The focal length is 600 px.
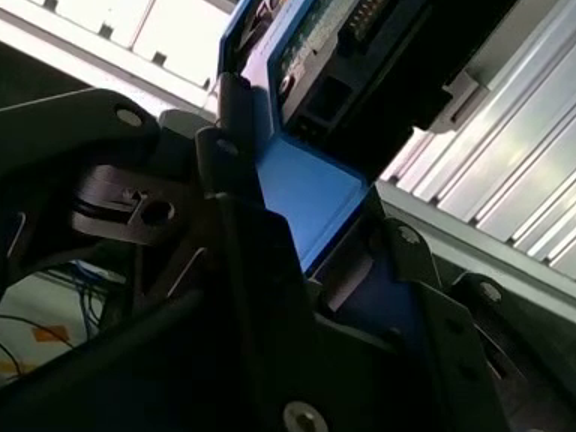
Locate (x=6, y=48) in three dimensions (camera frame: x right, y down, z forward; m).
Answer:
(-0.598, -0.355, 1.197)

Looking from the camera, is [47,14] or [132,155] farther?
[47,14]

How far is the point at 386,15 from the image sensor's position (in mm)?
124

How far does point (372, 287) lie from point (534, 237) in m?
0.421

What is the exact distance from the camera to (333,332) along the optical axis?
0.302 feet

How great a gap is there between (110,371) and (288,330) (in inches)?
0.93

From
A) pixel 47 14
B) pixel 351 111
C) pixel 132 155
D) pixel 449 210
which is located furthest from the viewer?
pixel 449 210

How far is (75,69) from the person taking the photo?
1.308 ft

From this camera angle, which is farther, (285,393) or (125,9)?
(125,9)

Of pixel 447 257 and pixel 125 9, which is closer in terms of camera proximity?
pixel 125 9

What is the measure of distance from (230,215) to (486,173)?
40.6 cm

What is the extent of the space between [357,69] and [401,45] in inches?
0.40

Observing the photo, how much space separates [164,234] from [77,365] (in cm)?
4.8

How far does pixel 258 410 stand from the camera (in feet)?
0.220

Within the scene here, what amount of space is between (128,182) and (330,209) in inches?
2.04

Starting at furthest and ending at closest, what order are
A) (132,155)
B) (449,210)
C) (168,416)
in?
(449,210) → (132,155) → (168,416)

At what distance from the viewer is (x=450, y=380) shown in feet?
0.287

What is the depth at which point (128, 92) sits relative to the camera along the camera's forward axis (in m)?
0.410

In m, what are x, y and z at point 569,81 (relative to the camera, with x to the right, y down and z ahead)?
(0.196, -0.094, 0.426)

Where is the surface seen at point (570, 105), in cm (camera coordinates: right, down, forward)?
(20.2, -7.9, 43.7)

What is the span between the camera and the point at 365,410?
0.081 m

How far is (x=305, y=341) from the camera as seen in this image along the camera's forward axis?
79mm

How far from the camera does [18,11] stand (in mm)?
375
